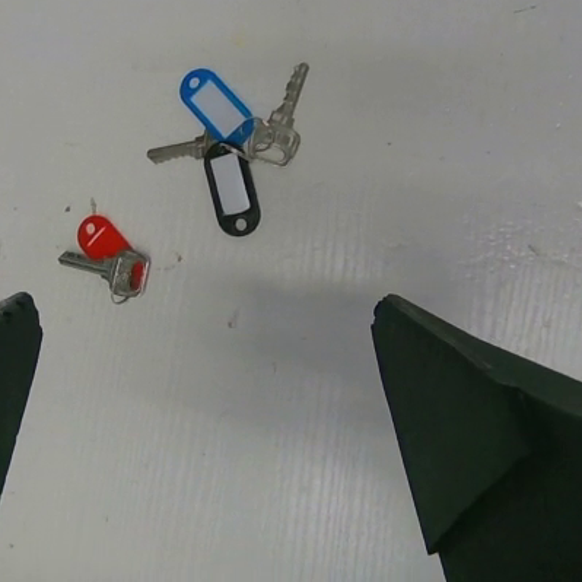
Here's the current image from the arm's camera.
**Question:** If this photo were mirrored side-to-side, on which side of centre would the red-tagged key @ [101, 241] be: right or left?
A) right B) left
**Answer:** A)

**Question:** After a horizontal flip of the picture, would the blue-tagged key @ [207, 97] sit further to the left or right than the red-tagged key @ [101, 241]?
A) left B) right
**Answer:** A)

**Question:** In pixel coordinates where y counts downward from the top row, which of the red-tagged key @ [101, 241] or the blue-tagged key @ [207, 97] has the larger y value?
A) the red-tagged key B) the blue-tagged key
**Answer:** A)

